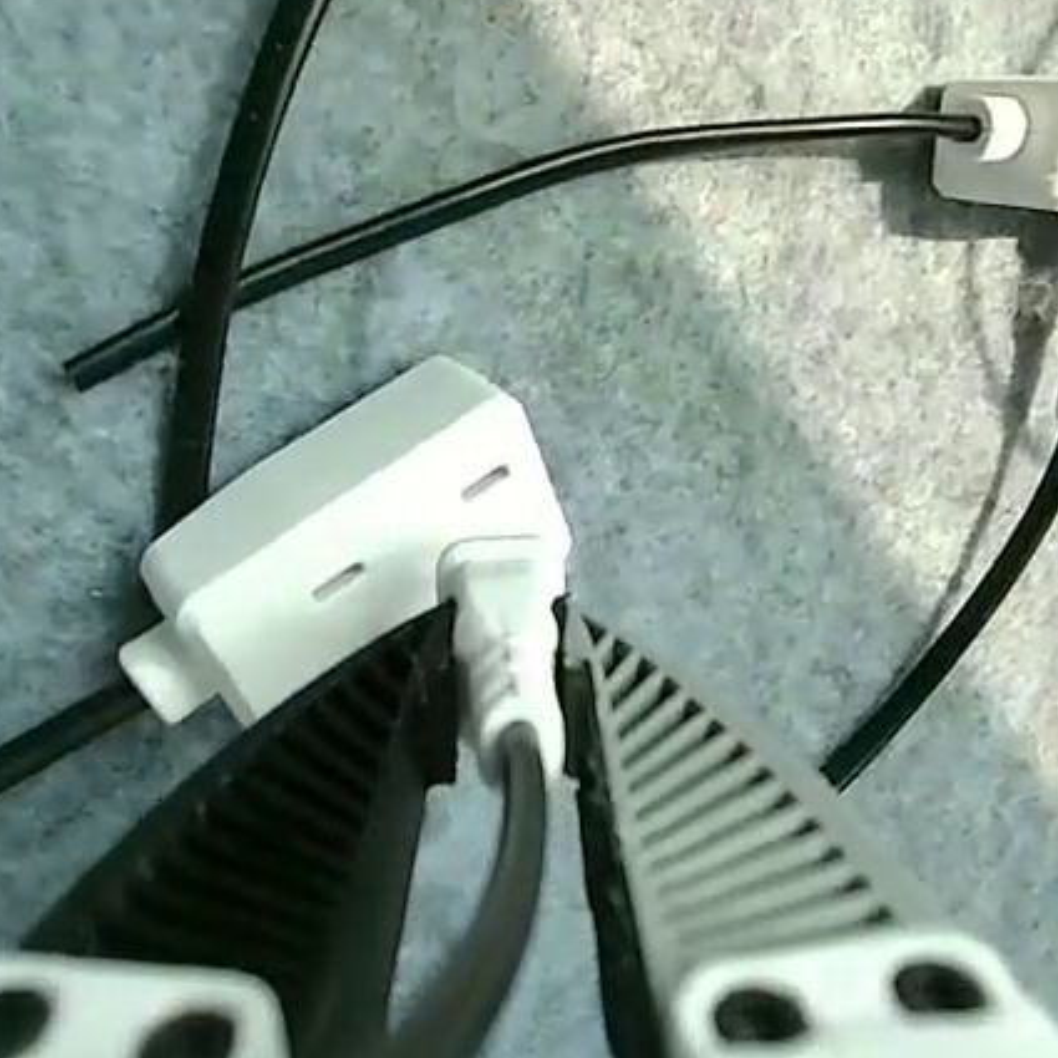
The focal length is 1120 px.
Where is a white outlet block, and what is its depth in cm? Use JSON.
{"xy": [329, 546], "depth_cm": 13.8}
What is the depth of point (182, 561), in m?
0.14
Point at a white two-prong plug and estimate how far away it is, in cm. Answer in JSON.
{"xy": [499, 608], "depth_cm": 12.4}
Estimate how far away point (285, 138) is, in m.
0.14
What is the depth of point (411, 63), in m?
0.14
